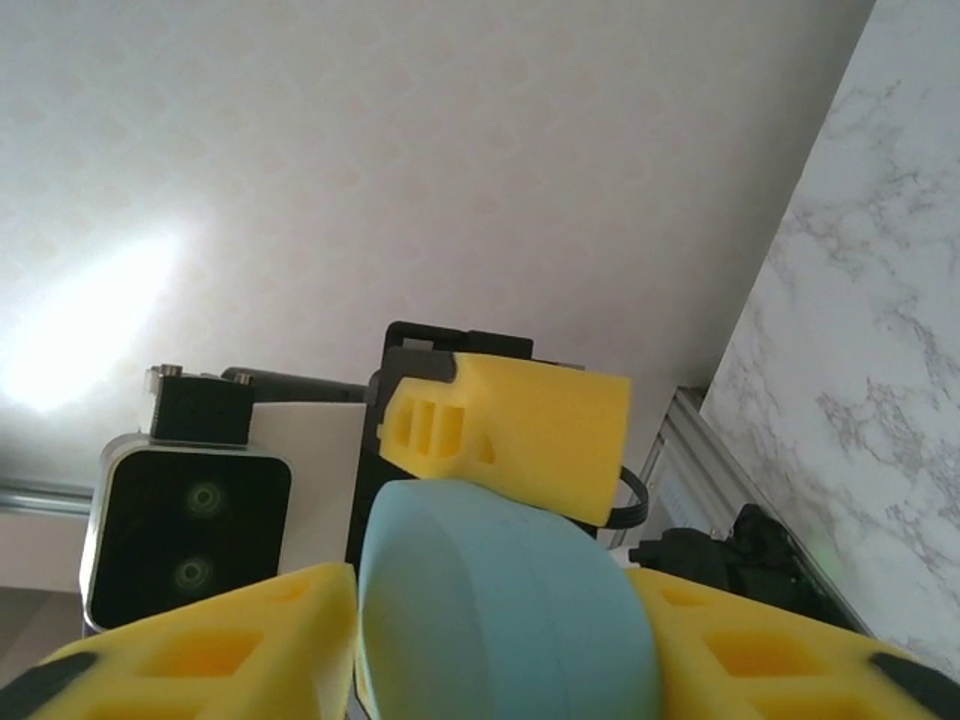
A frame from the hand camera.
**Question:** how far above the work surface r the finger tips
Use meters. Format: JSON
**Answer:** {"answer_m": 0.359}

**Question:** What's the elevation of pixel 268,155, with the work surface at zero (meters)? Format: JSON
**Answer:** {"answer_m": 0.525}

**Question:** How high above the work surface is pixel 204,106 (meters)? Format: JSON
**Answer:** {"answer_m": 0.586}

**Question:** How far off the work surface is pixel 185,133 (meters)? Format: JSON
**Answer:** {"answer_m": 0.603}

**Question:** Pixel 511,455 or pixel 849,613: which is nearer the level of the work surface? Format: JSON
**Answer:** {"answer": "pixel 849,613"}

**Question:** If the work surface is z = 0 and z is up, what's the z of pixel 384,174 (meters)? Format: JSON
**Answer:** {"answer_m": 0.409}

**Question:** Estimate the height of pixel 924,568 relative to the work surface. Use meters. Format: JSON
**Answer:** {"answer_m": 0.000}

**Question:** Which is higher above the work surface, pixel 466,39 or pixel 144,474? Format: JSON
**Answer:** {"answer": "pixel 144,474"}

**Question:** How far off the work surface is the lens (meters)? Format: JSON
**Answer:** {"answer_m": 0.381}

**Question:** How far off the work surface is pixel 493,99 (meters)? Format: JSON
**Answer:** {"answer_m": 0.315}

